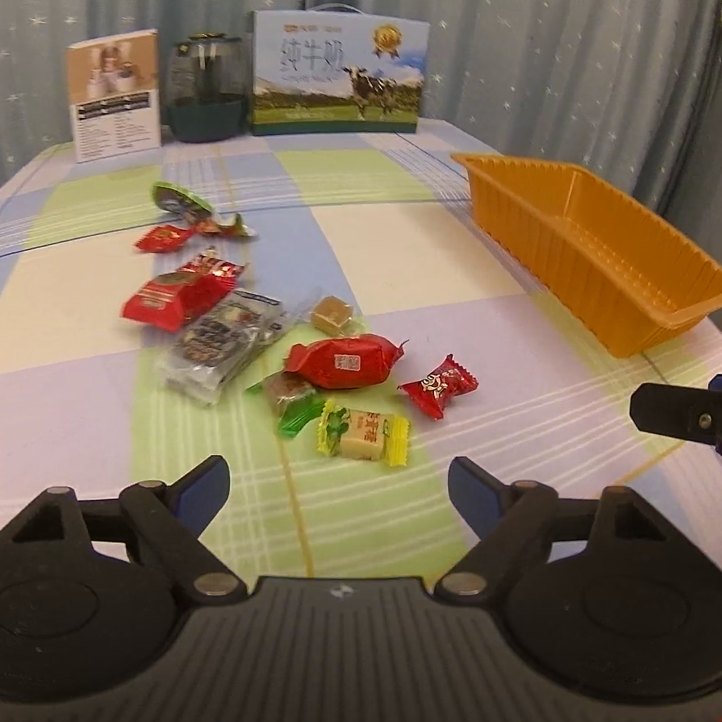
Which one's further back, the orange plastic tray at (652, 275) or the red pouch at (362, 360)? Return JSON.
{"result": "orange plastic tray"}

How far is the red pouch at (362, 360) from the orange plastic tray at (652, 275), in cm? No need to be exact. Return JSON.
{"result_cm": 37}

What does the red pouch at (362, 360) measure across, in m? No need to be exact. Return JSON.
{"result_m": 0.03}

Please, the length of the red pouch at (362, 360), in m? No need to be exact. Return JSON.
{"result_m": 0.07}

